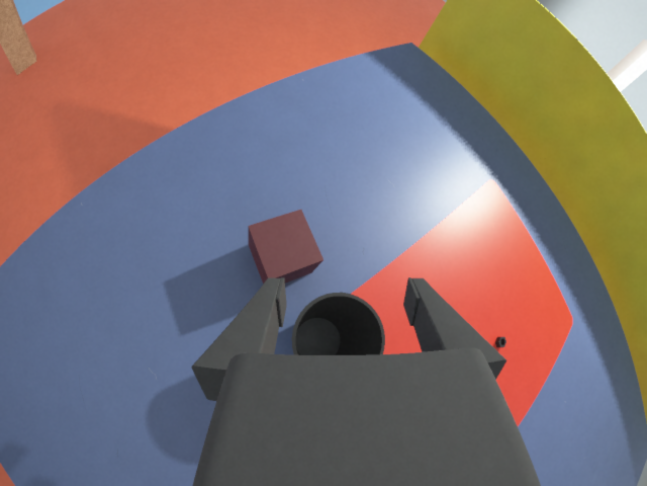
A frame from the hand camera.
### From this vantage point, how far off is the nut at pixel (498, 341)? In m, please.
Roughly 0.343 meters from the viewpoint.

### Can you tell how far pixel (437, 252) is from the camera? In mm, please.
Depth: 372 millimeters.

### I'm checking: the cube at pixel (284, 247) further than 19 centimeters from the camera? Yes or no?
Yes.

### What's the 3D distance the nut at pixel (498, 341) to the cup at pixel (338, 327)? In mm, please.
About 245 millimeters apart.

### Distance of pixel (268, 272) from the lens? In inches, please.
10.0 inches or so.

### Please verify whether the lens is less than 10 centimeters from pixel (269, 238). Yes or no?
No.

